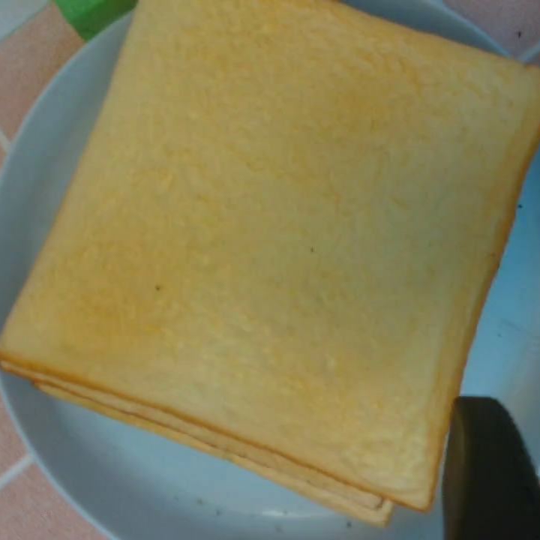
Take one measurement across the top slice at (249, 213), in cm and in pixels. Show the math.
Actual size ≈ 12.6 cm
Endpoints: (81, 159), (486, 291)
Size in the image = √((486 - 81)² + (291 - 159)²) = 426 px
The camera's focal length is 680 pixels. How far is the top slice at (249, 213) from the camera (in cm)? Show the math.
Distance = focal length · actual size / size in the image = 680 · 12.6 / 426 = 20.1 cm
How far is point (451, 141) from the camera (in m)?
0.199
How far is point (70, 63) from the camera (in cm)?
23.4
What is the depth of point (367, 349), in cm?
18.9
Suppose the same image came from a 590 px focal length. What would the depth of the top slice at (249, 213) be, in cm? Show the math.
Distance = focal length · actual size / size in the image = 590 · 12.6 / 426 = 17.5 cm
